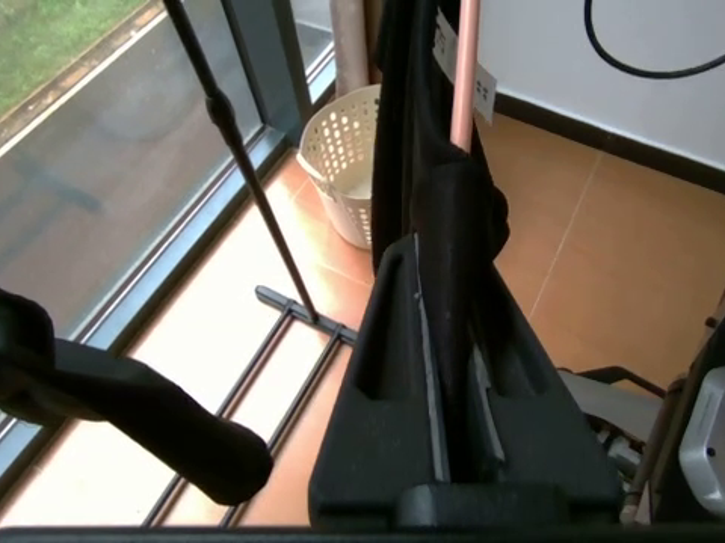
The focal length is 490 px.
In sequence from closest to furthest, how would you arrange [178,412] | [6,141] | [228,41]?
[178,412] → [6,141] → [228,41]

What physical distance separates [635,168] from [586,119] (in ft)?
0.74

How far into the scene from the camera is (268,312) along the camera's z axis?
140.6 cm

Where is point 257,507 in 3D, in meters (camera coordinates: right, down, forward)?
(-0.246, 0.557, 1.163)

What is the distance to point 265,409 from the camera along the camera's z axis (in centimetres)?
127.4

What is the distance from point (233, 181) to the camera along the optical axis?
5.215 ft

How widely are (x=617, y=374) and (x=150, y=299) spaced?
122.8cm

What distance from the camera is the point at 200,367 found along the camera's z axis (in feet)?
4.43

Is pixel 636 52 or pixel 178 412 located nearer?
pixel 178 412

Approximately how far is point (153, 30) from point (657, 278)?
1472 mm

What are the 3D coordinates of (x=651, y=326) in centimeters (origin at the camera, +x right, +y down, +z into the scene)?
(78.2, 15.0, 126.5)

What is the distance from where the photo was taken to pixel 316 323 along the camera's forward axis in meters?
1.34

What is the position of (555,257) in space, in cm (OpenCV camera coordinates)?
(56.5, -4.2, 139.9)

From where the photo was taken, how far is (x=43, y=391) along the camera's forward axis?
35.8cm

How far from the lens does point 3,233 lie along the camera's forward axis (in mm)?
1136

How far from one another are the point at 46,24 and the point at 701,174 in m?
1.74

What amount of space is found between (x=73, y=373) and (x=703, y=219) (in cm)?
163.4

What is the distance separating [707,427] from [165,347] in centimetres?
130.0

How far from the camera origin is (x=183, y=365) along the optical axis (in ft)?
4.45

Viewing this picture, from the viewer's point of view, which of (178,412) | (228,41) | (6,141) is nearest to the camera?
(178,412)

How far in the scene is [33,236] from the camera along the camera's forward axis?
1.20m

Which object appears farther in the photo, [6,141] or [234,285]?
[234,285]

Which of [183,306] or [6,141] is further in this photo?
[183,306]
